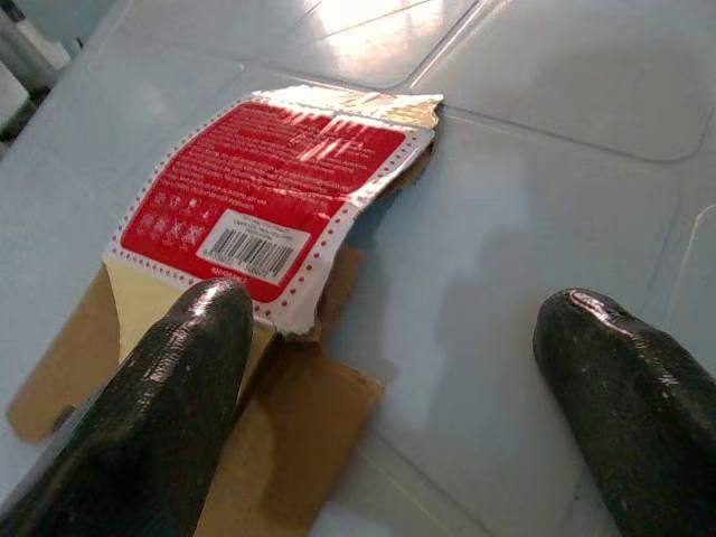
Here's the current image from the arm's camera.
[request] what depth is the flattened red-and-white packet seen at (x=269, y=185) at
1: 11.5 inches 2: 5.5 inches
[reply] 2: 5.5 inches
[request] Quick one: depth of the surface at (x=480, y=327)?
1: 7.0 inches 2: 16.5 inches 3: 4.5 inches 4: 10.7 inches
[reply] 3: 4.5 inches
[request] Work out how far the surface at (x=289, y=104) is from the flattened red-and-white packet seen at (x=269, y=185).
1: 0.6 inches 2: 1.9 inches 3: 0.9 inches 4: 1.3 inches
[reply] 2: 1.9 inches
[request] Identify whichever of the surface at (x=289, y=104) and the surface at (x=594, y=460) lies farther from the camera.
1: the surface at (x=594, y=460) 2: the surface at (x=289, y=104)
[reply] 2: the surface at (x=289, y=104)
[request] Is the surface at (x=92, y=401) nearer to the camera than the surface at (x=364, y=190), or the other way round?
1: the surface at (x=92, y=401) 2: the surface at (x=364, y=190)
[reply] 1: the surface at (x=92, y=401)
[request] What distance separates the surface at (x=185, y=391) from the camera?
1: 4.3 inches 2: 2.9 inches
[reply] 2: 2.9 inches
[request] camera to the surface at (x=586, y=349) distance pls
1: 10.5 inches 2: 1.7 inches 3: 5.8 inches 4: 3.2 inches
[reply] 4: 3.2 inches
